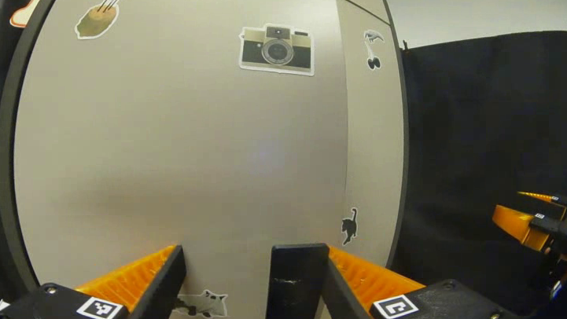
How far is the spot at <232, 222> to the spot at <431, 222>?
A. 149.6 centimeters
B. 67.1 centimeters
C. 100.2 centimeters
C
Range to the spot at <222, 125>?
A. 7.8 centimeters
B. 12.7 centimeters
B
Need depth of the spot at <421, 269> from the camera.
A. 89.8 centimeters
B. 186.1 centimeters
A
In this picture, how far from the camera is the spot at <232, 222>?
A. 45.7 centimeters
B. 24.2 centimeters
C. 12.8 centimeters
C
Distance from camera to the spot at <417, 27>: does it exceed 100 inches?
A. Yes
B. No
B
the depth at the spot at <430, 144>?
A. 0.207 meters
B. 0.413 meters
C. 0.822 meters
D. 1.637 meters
C
